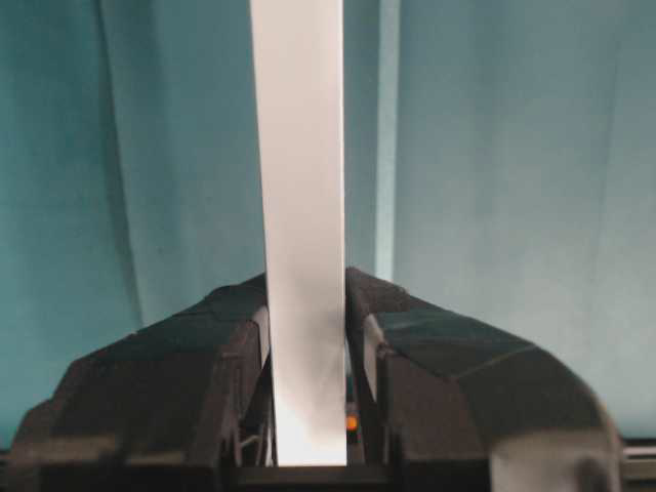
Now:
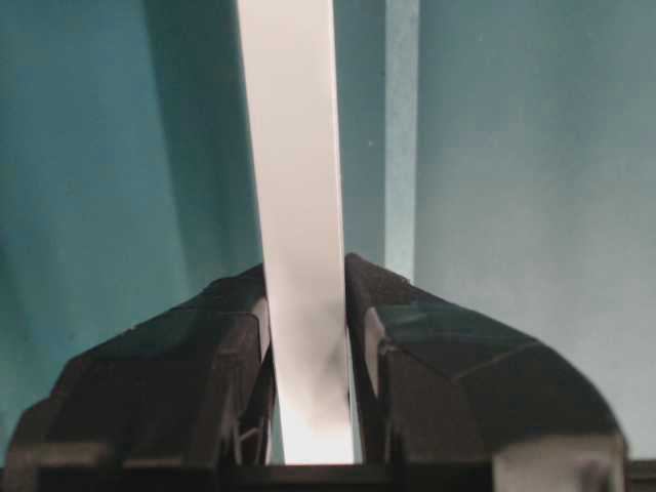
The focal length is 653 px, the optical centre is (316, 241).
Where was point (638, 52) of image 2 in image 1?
[532, 77]
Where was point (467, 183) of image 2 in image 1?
[436, 151]
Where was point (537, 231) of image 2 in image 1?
[478, 182]
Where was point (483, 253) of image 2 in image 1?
[446, 196]
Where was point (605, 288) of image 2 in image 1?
[521, 221]
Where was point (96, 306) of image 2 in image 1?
[206, 226]
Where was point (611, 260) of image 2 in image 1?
[523, 203]
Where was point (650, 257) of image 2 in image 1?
[547, 202]
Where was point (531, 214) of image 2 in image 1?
[474, 172]
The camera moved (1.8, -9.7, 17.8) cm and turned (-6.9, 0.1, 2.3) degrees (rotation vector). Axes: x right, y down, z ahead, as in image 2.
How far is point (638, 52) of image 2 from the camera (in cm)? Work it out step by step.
In image 1: (532, 77)
Lens distortion: small
Without the rotation = (532, 77) rotated by (6.9, -0.1, -2.3) degrees = (531, -19)
Disparity in x = 531 - 638 = -107 px
Pixels from centre = 531 - 316 = 215 px
Depth = (focal length * move right - pixels from centre * move ahead) / disparity = (653 * 1.8 - 215 * 17.8) / (-107) = (1175.4 - 3827) / (-107) = -2651.6 / (-107) = 24.8 cm
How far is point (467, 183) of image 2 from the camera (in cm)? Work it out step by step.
In image 1: (436, 151)
Lens distortion: small
Without the rotation = (436, 151) rotated by (6.9, -0.1, -2.3) degrees = (432, 64)
Disparity in y = 64 - 183 = -119 px
Pixels from centre = 64 - 241 = -177 px
Depth = (focal length * move down - pixels from centre * move ahead) / disparity = (653 * (-9.7) - (-177) * 17.8) / (-119) = (-6334.1 - (-3150.6)) / (-119) = -3183.5 / (-119) = 26.8 cm
